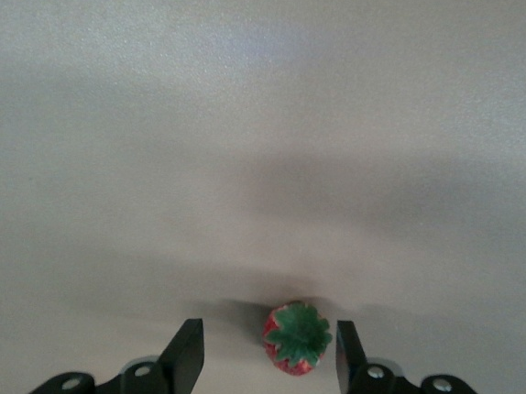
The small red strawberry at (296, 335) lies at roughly 15 cm from the camera.
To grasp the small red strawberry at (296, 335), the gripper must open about 3 cm.
